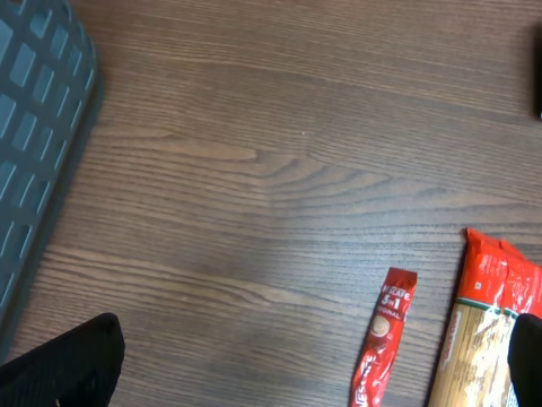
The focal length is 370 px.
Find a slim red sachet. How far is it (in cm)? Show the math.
Pixel: (370, 379)
Opposite edges: (366, 334), (399, 344)
Size in pixels = √((399 - 366)² + (344 - 334)²) = 34 px
True size ≈ 2.8 cm
Distance from the camera = focal length · true size / size in pixels = 370 · 2.8 / 34 = 30.5 cm
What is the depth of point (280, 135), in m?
0.359
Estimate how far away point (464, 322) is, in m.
0.308
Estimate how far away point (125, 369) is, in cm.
30.6
